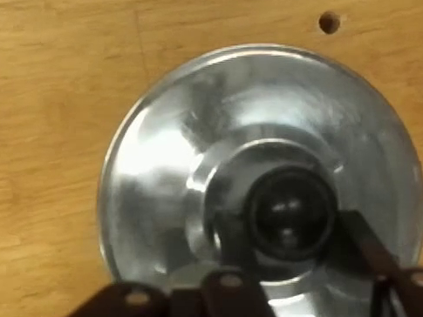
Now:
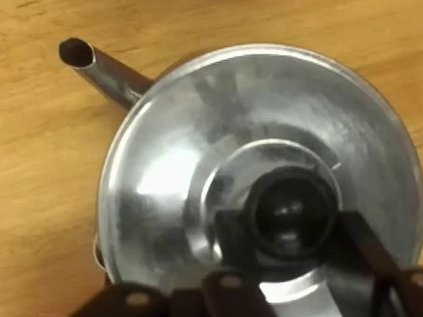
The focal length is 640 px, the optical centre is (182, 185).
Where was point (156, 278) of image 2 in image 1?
moved
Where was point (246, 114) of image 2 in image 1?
moved
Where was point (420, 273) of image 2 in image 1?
on the gripper
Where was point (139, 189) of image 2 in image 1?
moved
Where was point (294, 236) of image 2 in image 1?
moved
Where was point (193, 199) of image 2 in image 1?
moved
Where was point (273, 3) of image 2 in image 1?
out of view
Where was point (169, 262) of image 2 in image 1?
moved
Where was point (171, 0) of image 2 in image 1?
out of view
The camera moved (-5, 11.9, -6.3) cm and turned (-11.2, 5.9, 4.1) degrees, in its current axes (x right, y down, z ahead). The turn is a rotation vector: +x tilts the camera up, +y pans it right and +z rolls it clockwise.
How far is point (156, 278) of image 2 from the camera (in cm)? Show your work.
In image 1: it moved, so can't triangulate
Estimated depth ≈ 18.5 cm
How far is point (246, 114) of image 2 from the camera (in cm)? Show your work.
In image 1: it moved, so can't triangulate
Estimated depth ≈ 18.6 cm
